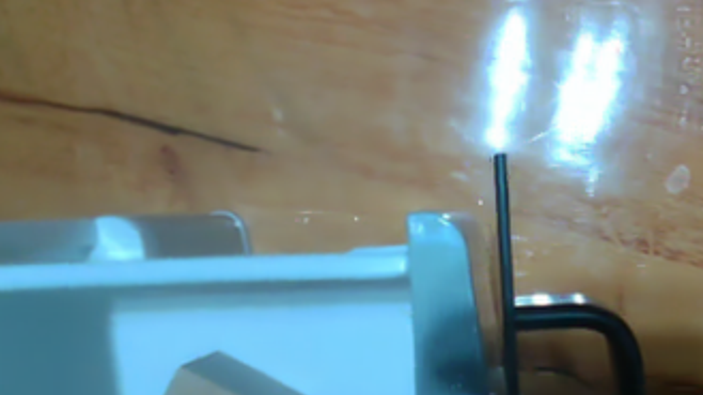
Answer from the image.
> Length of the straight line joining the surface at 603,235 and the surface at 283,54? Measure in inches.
5.6 inches.
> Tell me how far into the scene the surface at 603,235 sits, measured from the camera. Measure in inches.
14.1 inches.
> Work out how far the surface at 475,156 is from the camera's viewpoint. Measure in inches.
14.5 inches.
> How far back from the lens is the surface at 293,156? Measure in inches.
15.0 inches.
